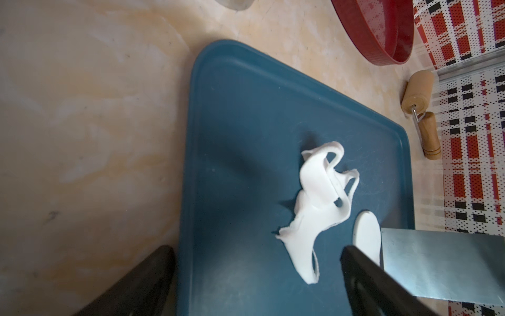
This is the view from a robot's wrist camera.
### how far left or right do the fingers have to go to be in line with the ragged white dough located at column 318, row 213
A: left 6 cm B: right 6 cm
B

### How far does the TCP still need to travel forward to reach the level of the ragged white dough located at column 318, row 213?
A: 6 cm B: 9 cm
A

